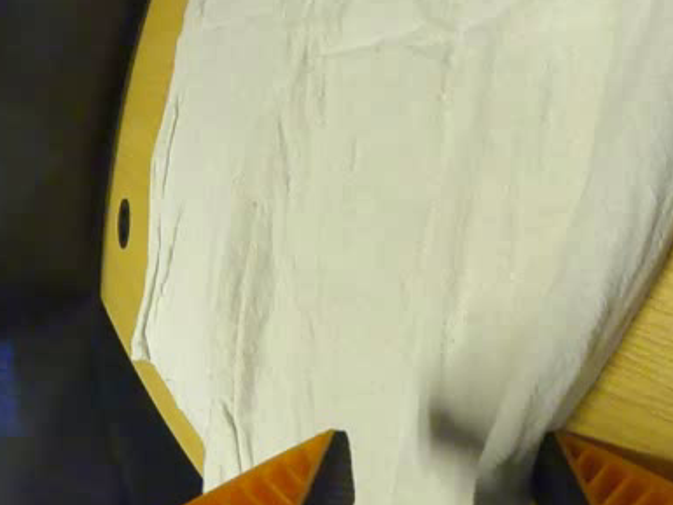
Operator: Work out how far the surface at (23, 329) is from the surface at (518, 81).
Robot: approx. 63.2 cm
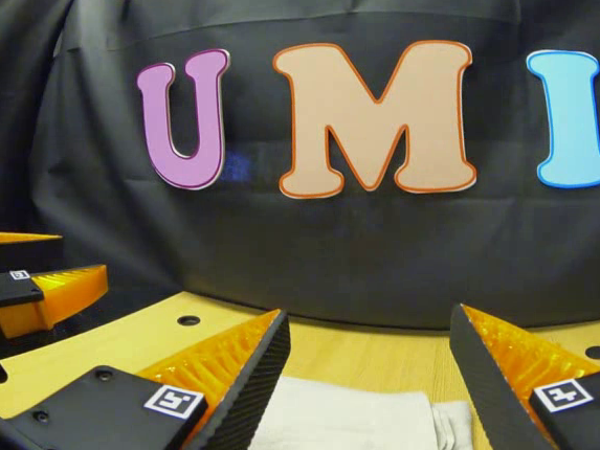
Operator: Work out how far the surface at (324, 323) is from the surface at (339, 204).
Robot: approx. 31.9 cm
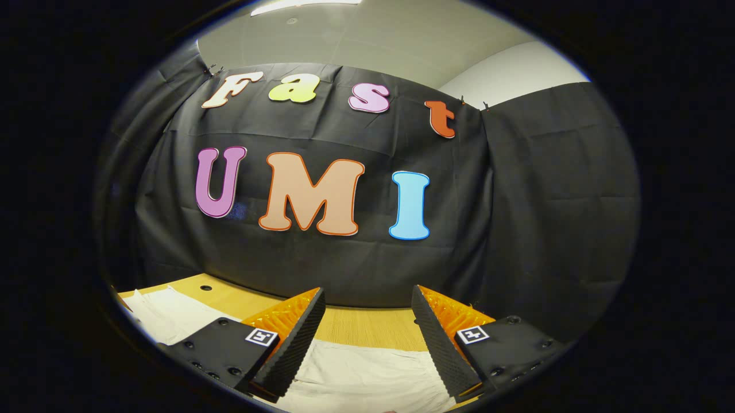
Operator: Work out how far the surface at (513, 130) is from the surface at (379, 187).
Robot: approx. 104.8 cm
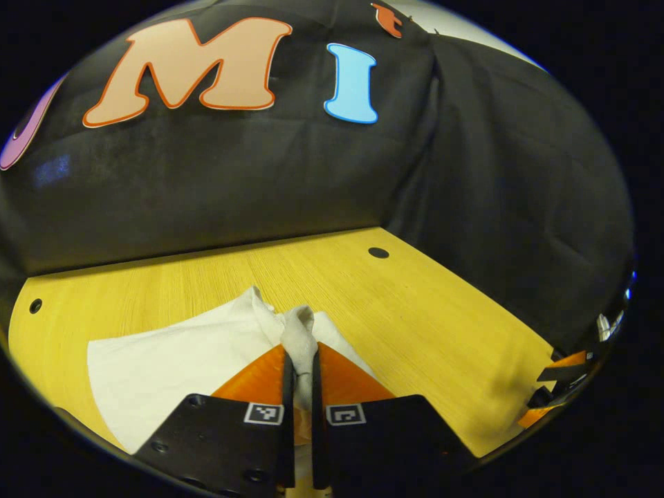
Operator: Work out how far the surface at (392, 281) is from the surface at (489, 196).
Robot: approx. 61.2 cm
